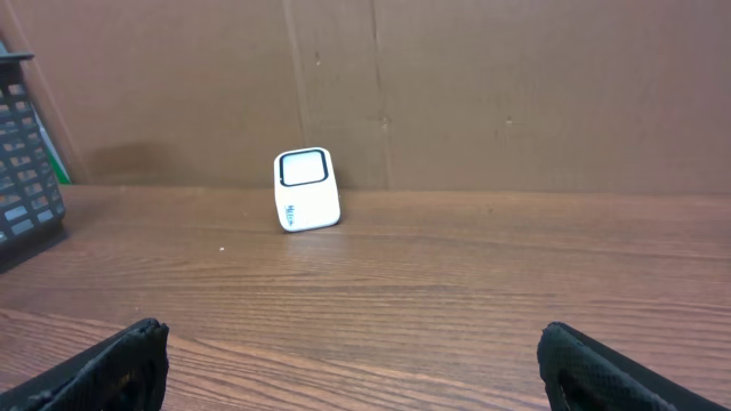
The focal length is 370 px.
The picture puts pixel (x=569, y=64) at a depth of 502 millimetres.
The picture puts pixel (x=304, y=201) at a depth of 531 millimetres.
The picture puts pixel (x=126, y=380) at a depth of 79 millimetres.
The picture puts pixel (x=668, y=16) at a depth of 450 millimetres.
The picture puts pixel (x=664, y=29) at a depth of 456 millimetres.
